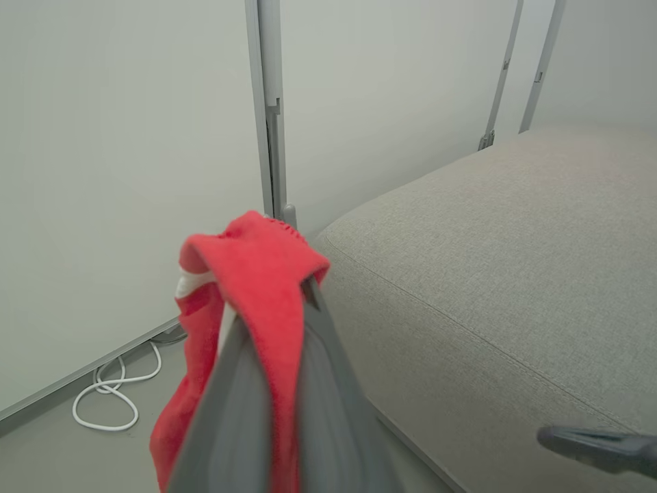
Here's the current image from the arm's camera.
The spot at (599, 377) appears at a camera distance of 331 mm.
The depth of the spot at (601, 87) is 1044 mm.
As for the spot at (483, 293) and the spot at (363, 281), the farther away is the spot at (363, 281).
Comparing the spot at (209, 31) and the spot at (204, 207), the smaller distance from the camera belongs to the spot at (209, 31).
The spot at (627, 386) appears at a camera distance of 321 mm.
